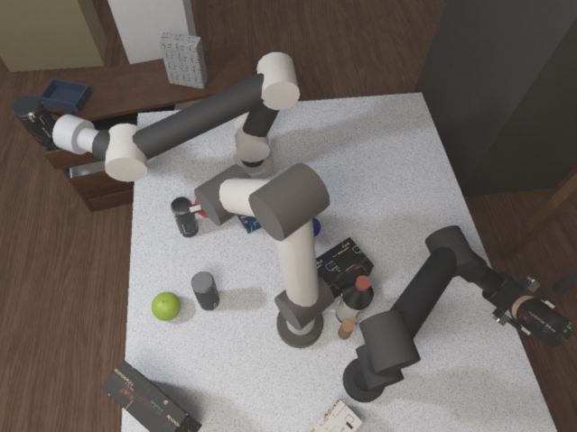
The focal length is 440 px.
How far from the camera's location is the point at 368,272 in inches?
44.63

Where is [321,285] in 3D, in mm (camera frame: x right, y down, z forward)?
(69, 143, 902)

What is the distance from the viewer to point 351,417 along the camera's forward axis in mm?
915

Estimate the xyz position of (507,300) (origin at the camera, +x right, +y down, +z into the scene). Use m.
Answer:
(0.442, 0.171, 0.882)

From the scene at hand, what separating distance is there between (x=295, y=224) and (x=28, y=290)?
6.102 feet

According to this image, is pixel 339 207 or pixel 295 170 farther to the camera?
pixel 339 207

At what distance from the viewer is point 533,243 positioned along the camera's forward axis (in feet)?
7.346

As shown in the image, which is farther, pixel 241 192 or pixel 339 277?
pixel 339 277

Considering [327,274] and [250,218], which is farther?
[250,218]

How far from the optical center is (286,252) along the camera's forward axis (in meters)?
0.740

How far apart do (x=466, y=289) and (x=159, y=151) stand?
0.852 metres

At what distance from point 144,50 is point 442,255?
167.6 cm

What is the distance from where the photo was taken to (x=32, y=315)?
196.6 centimetres

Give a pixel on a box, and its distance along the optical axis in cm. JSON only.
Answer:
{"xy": [147, 401], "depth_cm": 80.0}

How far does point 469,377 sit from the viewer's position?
103.7 cm

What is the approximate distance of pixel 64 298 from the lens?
2.011 metres

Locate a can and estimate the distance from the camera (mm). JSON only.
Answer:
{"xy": [205, 290], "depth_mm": 986}

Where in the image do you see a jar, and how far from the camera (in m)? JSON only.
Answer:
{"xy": [542, 321], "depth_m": 0.882}

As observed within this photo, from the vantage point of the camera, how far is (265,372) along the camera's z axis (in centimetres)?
102.7

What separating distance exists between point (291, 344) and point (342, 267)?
8.93 inches
